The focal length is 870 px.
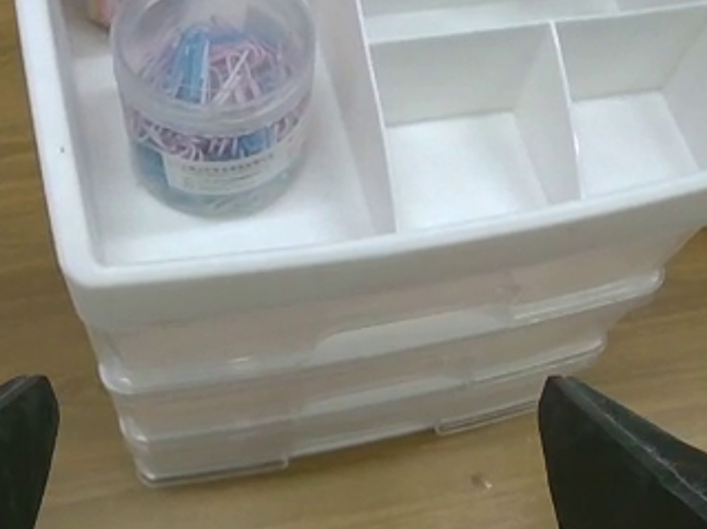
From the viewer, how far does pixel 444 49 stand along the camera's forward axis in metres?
0.28

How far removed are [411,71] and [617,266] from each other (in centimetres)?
11.8

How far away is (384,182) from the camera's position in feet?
0.88

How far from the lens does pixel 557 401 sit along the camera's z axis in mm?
142

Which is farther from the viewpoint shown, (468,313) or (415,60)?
(468,313)

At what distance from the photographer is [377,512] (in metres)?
0.45

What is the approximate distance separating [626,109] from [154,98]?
17.9 cm

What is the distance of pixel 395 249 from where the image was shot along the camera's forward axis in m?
0.27

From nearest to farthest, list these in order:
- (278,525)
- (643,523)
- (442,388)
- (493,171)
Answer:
(643,523) → (493,171) → (442,388) → (278,525)

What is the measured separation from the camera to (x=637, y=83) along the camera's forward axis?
12.76 inches

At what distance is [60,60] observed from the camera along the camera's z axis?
0.830ft

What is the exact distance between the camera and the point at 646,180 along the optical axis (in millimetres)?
312

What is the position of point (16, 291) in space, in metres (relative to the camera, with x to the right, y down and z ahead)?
(-0.189, 0.015, 0.480)

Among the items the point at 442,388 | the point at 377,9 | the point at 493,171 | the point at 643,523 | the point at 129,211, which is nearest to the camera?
the point at 643,523

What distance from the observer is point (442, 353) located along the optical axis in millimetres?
367

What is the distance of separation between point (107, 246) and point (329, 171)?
0.08 meters

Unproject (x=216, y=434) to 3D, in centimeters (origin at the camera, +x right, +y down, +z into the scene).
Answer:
(-6.3, 7.8, 39.1)

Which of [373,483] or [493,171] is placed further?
[373,483]

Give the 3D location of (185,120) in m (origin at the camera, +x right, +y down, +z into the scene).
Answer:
(-0.048, -0.040, 0.245)

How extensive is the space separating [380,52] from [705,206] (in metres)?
0.12

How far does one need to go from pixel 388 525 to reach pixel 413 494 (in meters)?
0.02

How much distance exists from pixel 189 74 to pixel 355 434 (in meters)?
0.24

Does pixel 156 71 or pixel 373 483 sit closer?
pixel 156 71
